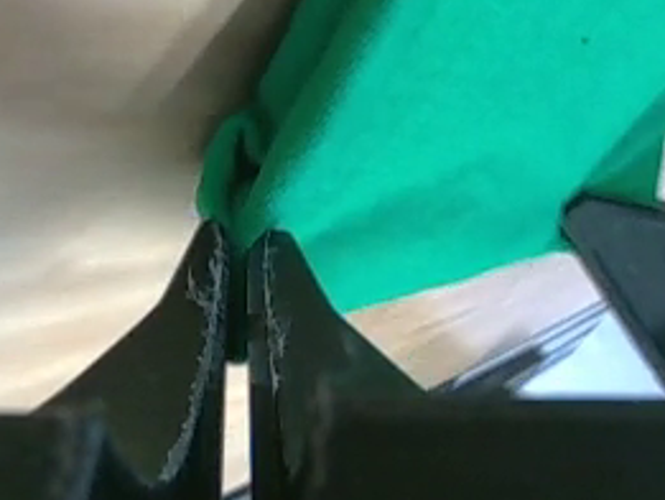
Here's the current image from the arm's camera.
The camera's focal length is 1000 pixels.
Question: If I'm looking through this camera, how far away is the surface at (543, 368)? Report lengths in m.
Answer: 0.76 meters

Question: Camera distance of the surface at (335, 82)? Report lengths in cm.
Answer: 15 centimeters

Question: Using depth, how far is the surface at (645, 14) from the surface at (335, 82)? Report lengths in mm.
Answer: 121 millimeters

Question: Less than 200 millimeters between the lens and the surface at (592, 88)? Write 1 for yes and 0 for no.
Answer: 0

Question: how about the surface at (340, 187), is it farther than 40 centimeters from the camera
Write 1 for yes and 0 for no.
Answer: 0

